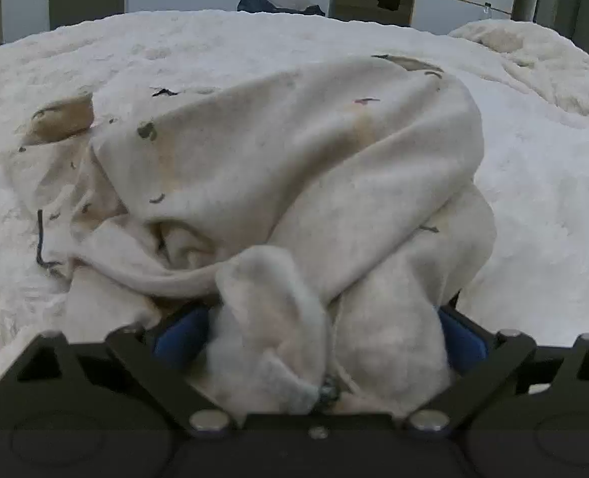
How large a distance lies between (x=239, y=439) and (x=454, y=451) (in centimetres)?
3.6

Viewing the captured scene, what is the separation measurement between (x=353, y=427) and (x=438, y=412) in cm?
1.6

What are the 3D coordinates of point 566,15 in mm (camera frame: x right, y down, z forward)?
(1076, -908, 995)

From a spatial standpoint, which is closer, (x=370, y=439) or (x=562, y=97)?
(x=370, y=439)

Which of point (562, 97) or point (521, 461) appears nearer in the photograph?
point (521, 461)

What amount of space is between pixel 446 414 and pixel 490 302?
0.14 meters

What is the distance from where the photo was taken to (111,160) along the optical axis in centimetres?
16.0

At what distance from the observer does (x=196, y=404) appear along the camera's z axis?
0.212ft

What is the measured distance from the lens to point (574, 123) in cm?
50.7

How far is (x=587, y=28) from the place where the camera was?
0.90 metres

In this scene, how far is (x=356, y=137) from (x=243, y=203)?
48 millimetres

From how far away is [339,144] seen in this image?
129 millimetres

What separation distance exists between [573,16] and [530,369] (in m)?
1.66

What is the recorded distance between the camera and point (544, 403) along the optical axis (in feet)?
0.18

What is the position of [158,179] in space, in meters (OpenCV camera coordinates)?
(-0.060, -0.026, 0.156)

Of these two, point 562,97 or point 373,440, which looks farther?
point 562,97

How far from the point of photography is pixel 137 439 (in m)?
0.05

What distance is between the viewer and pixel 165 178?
6.11 inches

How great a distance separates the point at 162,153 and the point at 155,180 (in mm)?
12

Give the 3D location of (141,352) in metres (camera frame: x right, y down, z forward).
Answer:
(-0.037, 0.027, 0.081)

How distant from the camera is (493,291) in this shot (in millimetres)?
183
